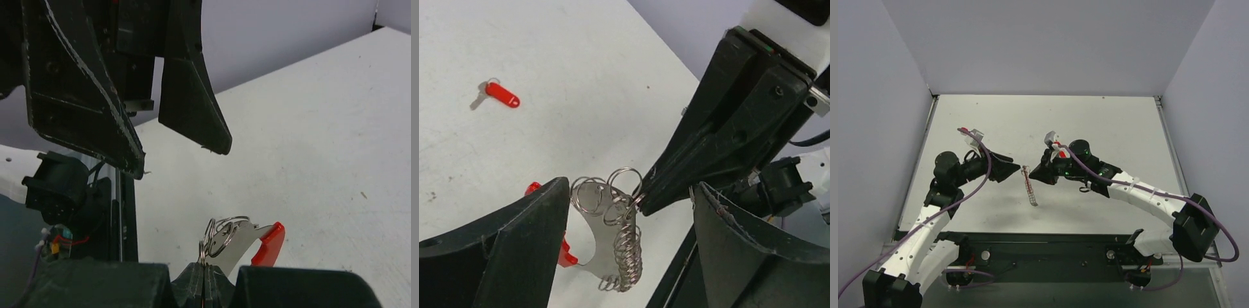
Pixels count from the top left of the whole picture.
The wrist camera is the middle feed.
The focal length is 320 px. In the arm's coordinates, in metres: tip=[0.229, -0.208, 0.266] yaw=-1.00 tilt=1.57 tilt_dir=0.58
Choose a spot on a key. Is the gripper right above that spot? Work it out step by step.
Key: at (498, 95)
Spot straight below the gripper: (495, 297)
Gap right in the image ≈ -0.073 m
Gap up in the image ≈ 0.240 m
Image right, in the arm's axes = (cos(yaw), sin(yaw)) = (cos(-1.00), sin(-1.00)) = (0.540, -0.841)
Image up, in the arm's axes = (-sin(yaw), cos(yaw)) = (0.841, 0.540)
Move = gap right · image right + gap up · image up = -0.073 · (0.540, -0.841) + 0.240 · (0.841, 0.540) = (0.162, 0.191) m
New position = tip + move = (0.229, -0.208) + (0.162, 0.191) = (0.391, -0.017) m
Length of the move = √(0.162² + 0.191²) = 0.250 m
Lined up (within 0.02 m)? 0.250 ≥ 0.02, so no
